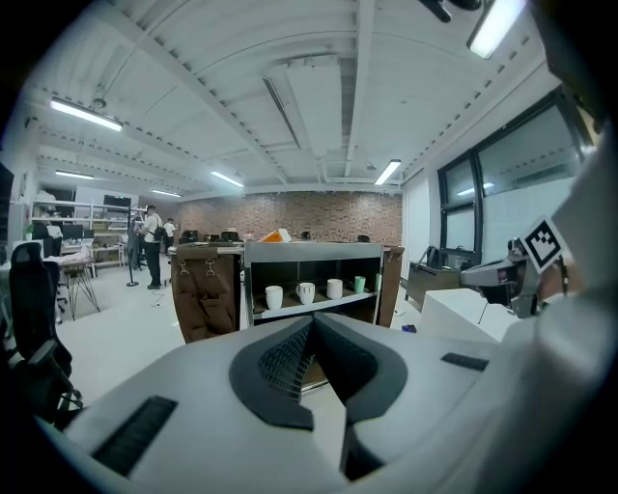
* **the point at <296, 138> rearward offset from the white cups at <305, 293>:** 4 ft
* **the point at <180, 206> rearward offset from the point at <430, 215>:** 7 ft
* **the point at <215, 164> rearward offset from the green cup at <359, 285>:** 7 ft
